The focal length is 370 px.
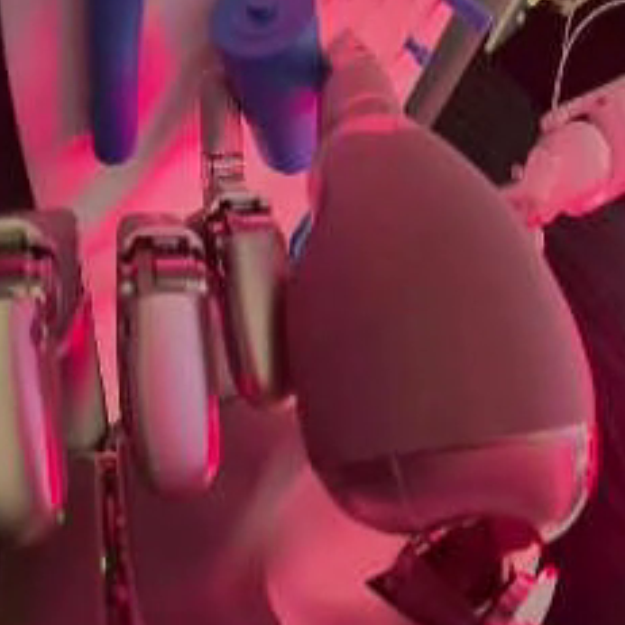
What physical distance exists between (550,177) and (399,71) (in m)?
0.235

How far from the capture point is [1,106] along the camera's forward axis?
0.065 m

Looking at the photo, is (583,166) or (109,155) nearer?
(109,155)

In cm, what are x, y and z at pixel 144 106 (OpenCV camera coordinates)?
(-5.5, -5.1, 10.2)

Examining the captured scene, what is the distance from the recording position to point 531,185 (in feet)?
1.222

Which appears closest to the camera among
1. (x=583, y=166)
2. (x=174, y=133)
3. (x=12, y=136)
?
(x=12, y=136)

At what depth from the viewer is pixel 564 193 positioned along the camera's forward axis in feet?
1.186

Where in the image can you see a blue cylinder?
(274, 52)

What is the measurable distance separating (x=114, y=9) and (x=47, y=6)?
19mm

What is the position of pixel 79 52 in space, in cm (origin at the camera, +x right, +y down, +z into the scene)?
(-6.1, -4.9, 7.0)

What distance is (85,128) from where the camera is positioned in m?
0.088

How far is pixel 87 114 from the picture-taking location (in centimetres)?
8.6

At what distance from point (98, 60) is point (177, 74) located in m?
0.041

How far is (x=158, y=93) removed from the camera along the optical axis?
102 millimetres

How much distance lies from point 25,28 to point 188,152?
82mm

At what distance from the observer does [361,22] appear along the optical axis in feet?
0.472

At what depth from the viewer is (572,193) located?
1.176 ft
